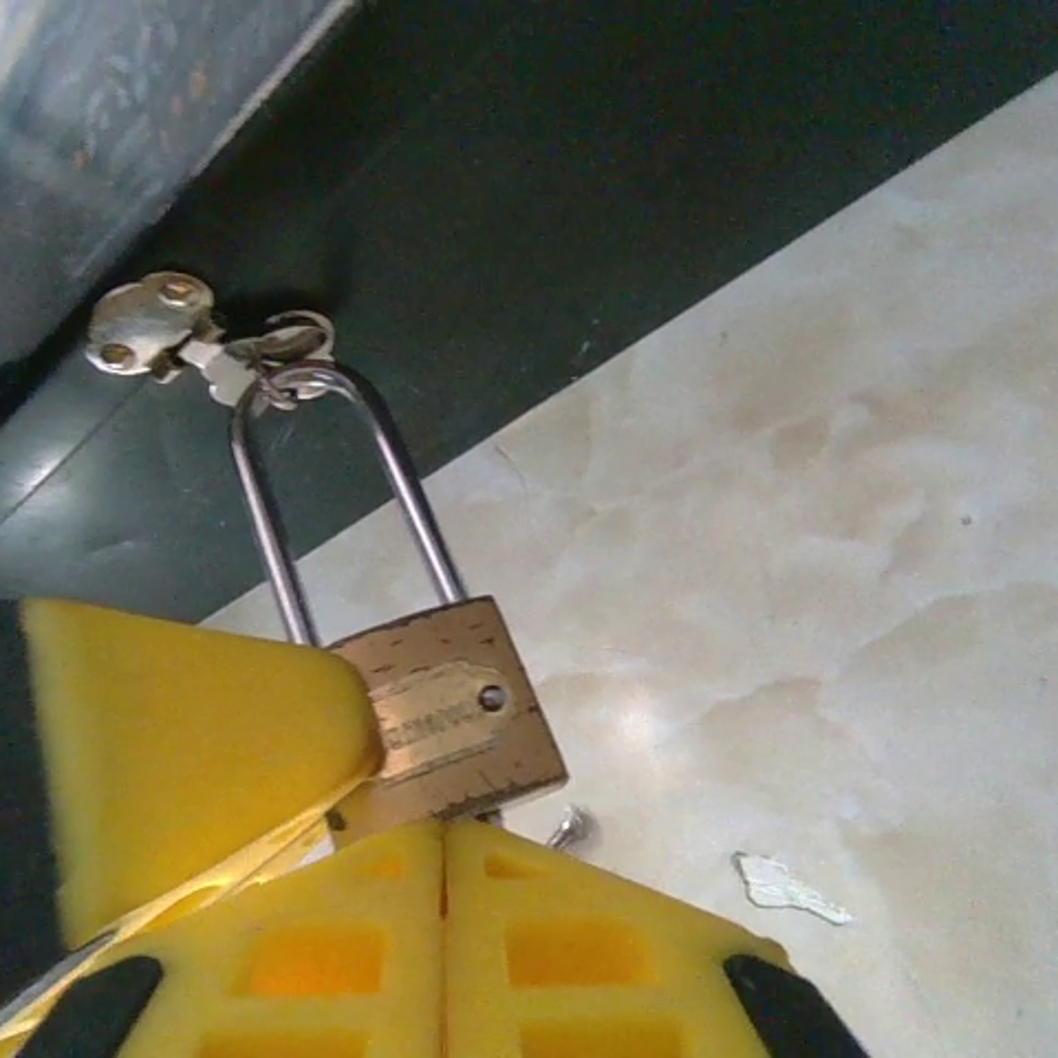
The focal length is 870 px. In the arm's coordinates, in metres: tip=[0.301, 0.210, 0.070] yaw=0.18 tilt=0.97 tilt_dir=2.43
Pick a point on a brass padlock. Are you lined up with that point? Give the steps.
Brass padlock: pixel (444, 717)
Spot straight below the gripper: (699, 830)
Error right in the picture ~ -0.004 m
Error up in the picture ~ 0.016 m
Picture right, in the arm's axes = (cos(yaw), sin(yaw)) = (cos(0.18), sin(0.18)) = (0.984, 0.179)
Picture up, in the arm's axes = (-sin(yaw), cos(yaw)) = (-0.179, 0.984)
Move = error right * picture right + error up * picture up = -0.004 * (0.984, 0.179) + 0.016 * (-0.179, 0.984) = (-0.007, 0.015) m
Goal = tip + move = (0.301, 0.210) + (-0.007, 0.015) = (0.294, 0.225) m
Length of the move = sqrt((-0.007)**2 + 0.015**2) = 0.017 m
Lined up (within 0.02 m)? 0.017 < 0.02, so yes
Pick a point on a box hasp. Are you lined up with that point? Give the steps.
Box hasp: pixel (153, 331)
Spot straight below the gripper: (699, 830)
Error right in the picture ~ -0.037 m
Error up in the picture ~ 0.069 m
Picture right, in the arm's axes = (cos(yaw), sin(yaw)) = (cos(0.18), sin(0.18)) = (0.984, 0.179)
Picture up, in the arm's axes = (-sin(yaw), cos(yaw)) = (-0.179, 0.984)
Move = error right * picture right + error up * picture up = -0.037 * (0.984, 0.179) + 0.069 * (-0.179, 0.984) = (-0.049, 0.061) m
Goal = tip + move = (0.301, 0.210) + (-0.049, 0.061) = (0.252, 0.271) m
Length of the move = sqrt((-0.049)**2 + 0.061**2) = 0.078 m
Lined up (within 0.02 m)? 0.078 >= 0.02, so no
